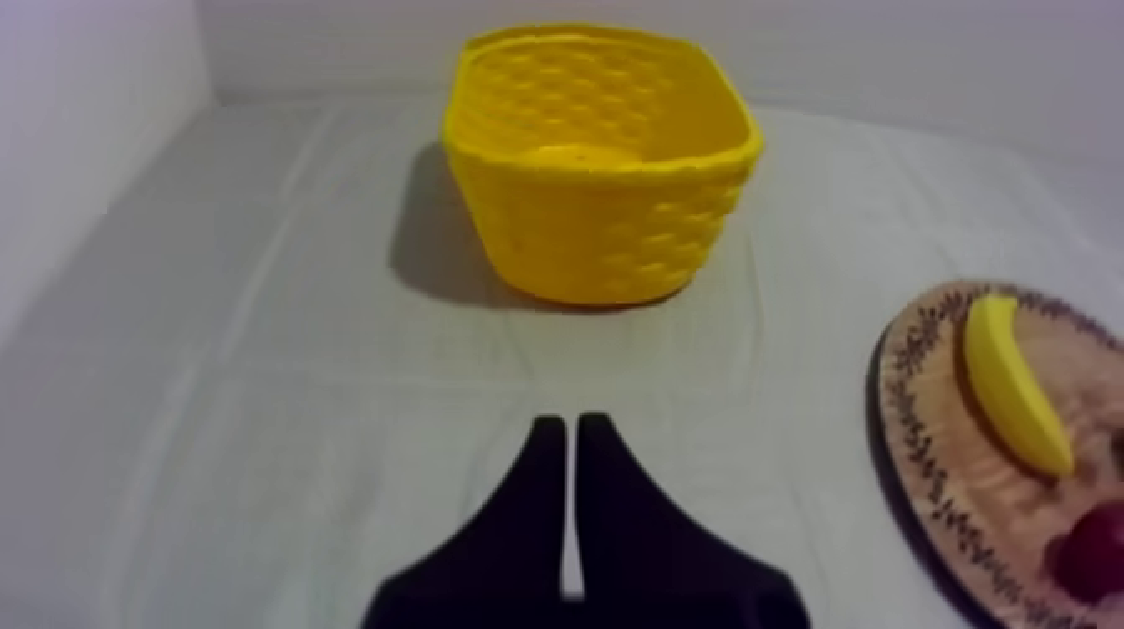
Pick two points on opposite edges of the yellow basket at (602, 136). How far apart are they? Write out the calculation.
True span ≈ 17.3 cm
Edge pixels: (446, 145), (740, 187)
Span in the image = √((740 − 446)² + (187 − 145)²) = 297 px
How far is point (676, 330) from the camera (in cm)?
41.8
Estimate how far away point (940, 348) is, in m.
0.393
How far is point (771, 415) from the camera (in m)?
0.365
